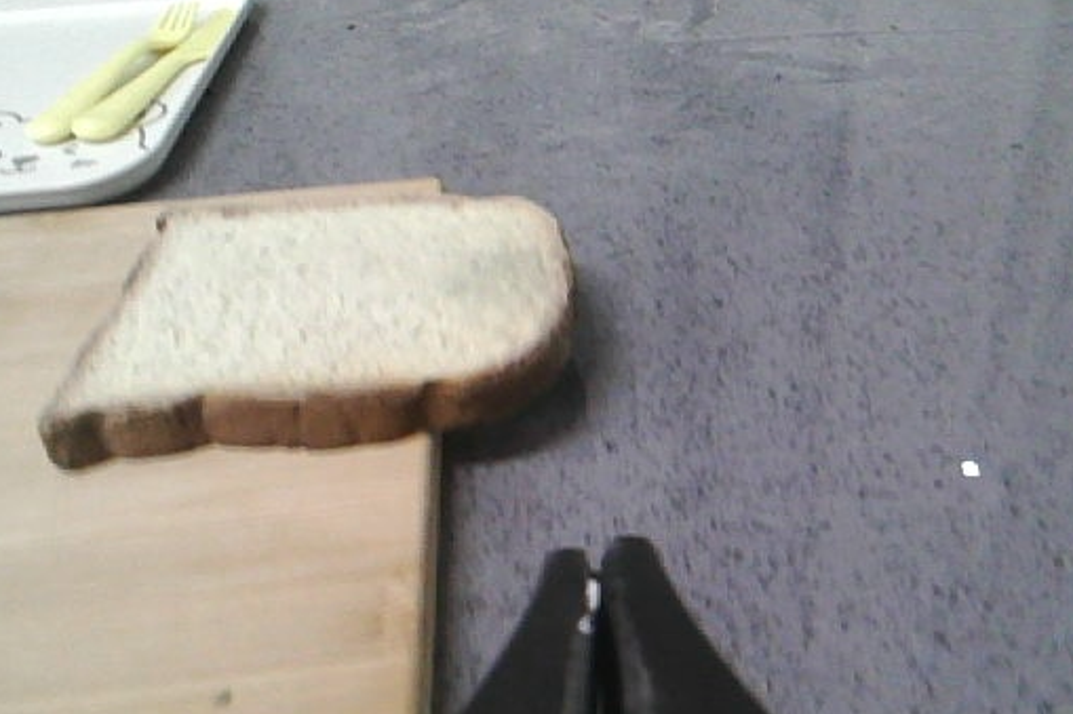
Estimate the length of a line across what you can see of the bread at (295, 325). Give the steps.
Physical span ≈ 13.9 cm
Opposite edges: (87, 341), (570, 304)
Span in pixels = √((570 - 87)² + (341 - 304)²) = 484 px
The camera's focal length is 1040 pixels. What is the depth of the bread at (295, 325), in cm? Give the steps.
Distance = focal length · physical span / span in pixels = 1040 · 13.9 / 484 = 29.9 cm
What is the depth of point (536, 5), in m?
0.607
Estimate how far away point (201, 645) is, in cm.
22.9
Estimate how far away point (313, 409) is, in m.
0.274
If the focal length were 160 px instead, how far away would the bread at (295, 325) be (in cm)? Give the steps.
Distance = focal length · physical span / span in pixels = 160 · 13.9 / 484 = 4.6 cm
